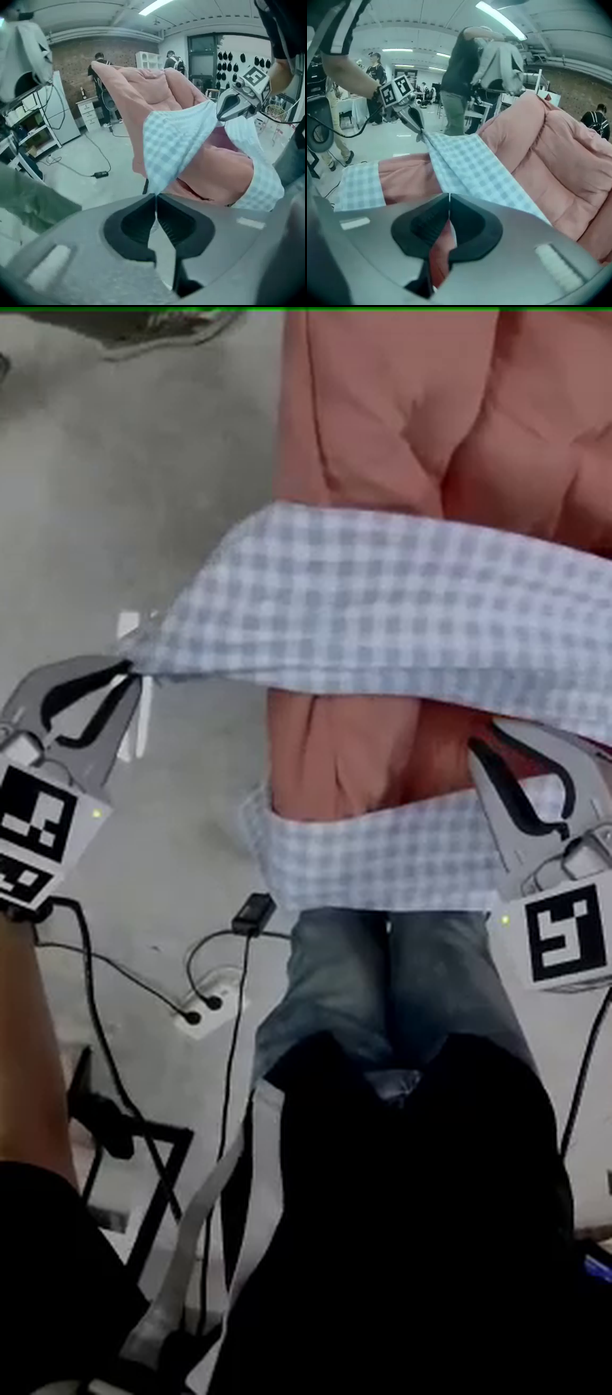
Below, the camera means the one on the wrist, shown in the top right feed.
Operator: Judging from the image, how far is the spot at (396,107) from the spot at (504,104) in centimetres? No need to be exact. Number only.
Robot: 295
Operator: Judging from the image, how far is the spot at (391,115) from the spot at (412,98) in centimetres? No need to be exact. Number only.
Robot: 9
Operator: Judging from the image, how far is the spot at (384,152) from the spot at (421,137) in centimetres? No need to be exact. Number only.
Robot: 111
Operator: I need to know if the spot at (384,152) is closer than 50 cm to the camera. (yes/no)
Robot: No.
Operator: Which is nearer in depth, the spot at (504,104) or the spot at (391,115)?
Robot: spot at (391,115)
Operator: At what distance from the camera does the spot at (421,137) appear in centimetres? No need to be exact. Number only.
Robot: 30
